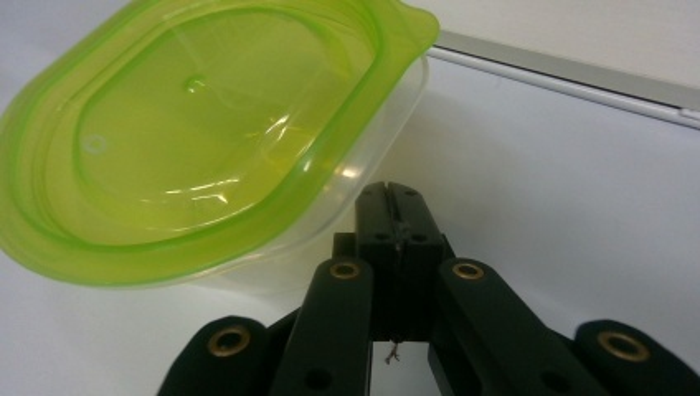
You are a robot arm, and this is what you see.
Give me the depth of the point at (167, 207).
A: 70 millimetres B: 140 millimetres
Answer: B
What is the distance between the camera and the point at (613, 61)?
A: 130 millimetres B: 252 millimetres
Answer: A
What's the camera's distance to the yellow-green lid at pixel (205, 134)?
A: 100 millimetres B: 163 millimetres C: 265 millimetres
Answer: B
